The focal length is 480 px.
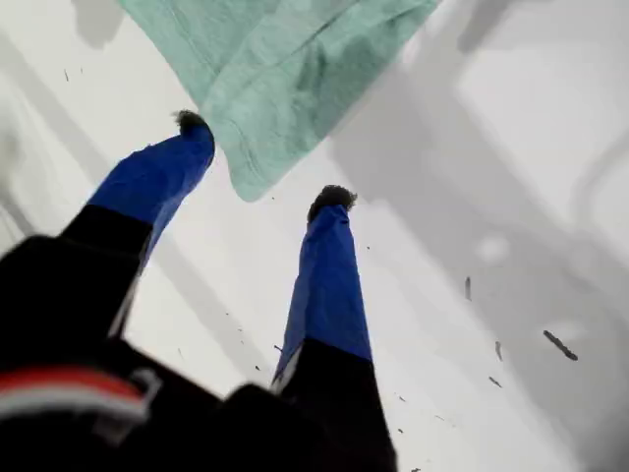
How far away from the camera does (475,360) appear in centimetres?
21.8

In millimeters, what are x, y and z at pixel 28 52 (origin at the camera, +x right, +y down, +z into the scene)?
(-189, -123, 325)

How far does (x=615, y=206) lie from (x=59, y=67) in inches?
12.58

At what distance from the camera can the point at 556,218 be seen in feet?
0.583

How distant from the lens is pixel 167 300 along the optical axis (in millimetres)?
365

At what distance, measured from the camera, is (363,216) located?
0.723 ft

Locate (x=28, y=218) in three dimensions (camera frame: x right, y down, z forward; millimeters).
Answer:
(-241, -15, 415)

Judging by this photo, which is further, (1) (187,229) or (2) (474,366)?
(1) (187,229)

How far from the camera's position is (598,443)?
0.667 feet

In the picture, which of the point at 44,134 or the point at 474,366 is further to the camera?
the point at 44,134

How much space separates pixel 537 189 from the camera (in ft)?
0.581

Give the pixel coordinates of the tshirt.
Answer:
(285, 69)

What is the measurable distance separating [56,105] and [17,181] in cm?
10.7

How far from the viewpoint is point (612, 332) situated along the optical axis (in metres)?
0.183

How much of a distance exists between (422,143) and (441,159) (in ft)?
0.034

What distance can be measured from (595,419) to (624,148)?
112 mm

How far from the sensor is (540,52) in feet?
0.527

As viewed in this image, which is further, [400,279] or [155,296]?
[155,296]
